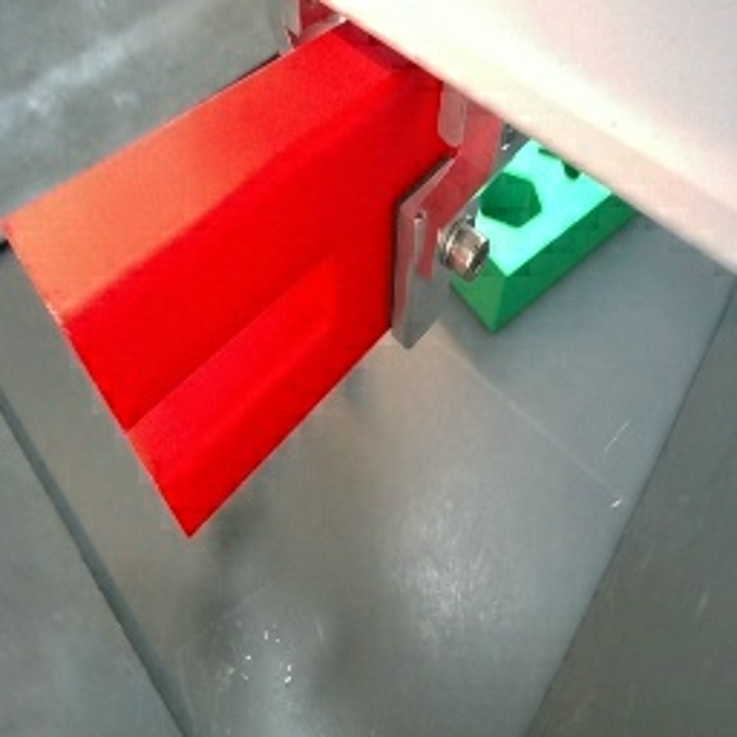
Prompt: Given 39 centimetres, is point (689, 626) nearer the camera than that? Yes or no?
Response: Yes

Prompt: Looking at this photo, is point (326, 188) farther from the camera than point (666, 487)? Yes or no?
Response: No

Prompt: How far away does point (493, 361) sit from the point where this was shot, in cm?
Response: 33.7

